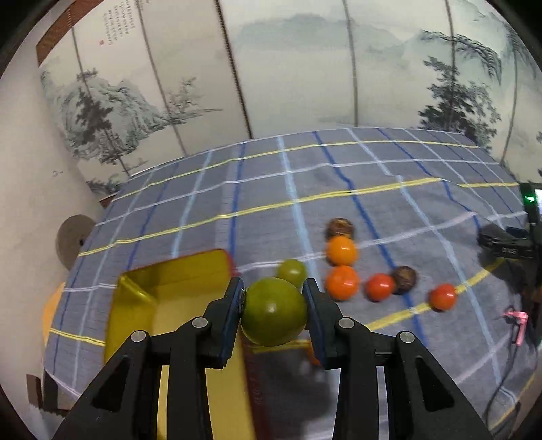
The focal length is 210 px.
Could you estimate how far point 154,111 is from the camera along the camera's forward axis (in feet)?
2.961

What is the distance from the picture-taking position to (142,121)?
0.932m

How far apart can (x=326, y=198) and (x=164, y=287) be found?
0.941 ft

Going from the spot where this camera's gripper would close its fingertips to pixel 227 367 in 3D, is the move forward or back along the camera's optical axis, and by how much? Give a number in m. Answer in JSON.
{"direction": "forward", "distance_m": 0.051}

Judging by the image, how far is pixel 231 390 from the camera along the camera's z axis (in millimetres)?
162

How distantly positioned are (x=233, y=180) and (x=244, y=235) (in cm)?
16.0

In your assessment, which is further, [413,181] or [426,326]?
[413,181]

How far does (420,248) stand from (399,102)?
0.819 metres

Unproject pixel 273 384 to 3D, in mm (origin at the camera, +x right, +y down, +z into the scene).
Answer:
(2, 152, 163)

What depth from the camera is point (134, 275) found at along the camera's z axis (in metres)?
0.239

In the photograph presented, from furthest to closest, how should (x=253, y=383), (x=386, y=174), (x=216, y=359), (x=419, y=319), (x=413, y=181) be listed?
(x=386, y=174) > (x=413, y=181) > (x=419, y=319) > (x=253, y=383) > (x=216, y=359)

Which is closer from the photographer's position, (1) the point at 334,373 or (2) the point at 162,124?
(1) the point at 334,373

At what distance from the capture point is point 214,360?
63 millimetres

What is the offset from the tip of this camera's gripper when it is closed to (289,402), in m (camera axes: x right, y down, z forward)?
(0.017, 0.131, 0.017)

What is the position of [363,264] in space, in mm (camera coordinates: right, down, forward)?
(116, 45, 241)

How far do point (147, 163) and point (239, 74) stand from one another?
2.802ft

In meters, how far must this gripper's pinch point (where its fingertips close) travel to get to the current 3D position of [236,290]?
0.034

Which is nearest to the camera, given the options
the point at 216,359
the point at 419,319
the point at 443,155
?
the point at 216,359

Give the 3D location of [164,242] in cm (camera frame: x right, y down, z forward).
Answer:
(-18.4, 2.3, 32.3)

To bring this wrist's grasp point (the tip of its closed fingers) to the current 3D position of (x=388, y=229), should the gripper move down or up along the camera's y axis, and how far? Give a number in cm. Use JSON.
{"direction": "up", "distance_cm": 3.4}

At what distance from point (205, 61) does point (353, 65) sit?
24.78 inches

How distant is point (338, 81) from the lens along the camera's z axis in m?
0.678

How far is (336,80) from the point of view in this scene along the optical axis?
0.675m

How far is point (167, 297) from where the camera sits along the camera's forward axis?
0.248 metres

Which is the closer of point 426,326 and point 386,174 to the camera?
point 426,326

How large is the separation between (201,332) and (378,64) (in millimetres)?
1010

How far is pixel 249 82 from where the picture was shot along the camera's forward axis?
2.277 feet
